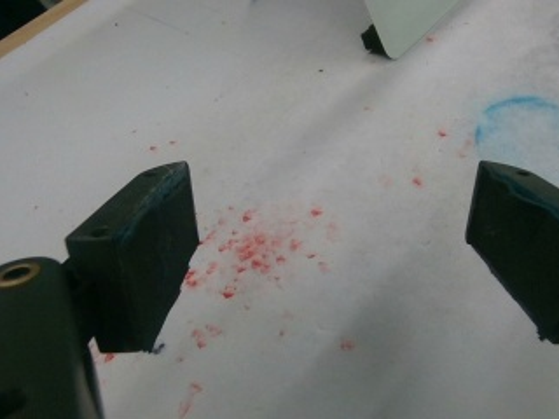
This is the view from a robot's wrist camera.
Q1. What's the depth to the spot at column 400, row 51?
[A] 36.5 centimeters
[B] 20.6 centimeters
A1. [B]

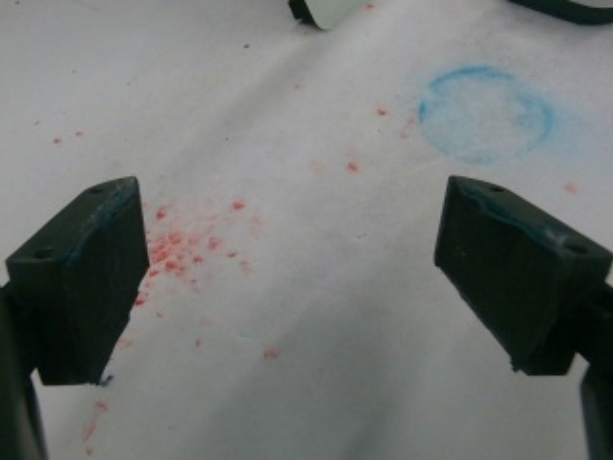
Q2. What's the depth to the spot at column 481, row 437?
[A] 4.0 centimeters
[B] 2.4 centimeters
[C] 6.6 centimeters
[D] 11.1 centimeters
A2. [D]

